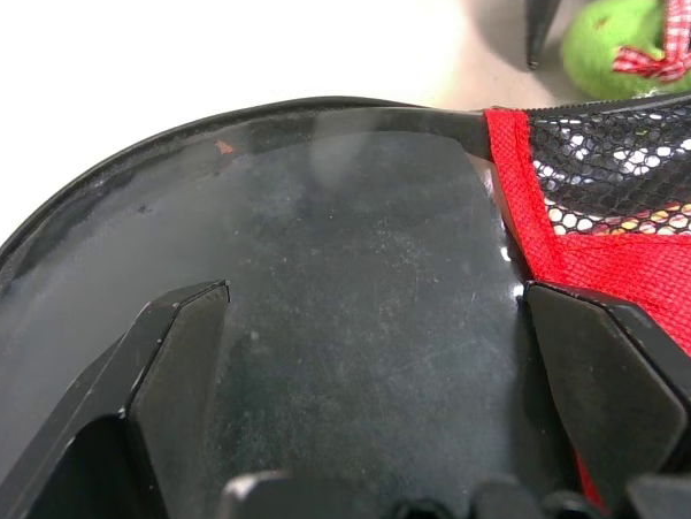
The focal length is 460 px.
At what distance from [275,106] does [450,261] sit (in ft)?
0.245

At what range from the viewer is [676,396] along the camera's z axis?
0.062m

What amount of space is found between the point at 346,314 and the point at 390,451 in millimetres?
33

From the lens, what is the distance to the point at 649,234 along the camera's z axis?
0.115 metres

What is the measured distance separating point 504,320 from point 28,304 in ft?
0.400

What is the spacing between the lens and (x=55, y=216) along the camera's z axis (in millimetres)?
132

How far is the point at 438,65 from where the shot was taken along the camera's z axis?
19.3 centimetres

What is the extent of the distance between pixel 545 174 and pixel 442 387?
6.5 cm

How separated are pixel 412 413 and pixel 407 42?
0.556 feet

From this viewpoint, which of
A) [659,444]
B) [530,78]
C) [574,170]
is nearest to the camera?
[659,444]

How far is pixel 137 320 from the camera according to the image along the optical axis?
0.074 meters

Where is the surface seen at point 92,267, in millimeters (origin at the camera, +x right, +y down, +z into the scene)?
(-70, 2, 124)

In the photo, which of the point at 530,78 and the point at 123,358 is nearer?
the point at 123,358

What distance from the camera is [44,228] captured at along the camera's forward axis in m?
0.130

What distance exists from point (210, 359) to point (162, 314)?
0.020 m

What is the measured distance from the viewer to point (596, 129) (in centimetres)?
12.5

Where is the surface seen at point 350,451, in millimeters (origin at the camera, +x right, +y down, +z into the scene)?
(1, 41, 96)

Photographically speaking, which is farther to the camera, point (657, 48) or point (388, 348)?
point (657, 48)

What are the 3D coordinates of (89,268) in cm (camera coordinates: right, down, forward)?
(-7.1, 0.3, 12.4)

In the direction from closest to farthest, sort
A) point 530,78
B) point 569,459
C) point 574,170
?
point 569,459
point 574,170
point 530,78

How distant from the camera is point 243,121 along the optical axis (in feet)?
0.473

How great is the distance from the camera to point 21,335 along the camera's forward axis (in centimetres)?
11.4

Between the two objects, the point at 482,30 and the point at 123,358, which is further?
the point at 482,30
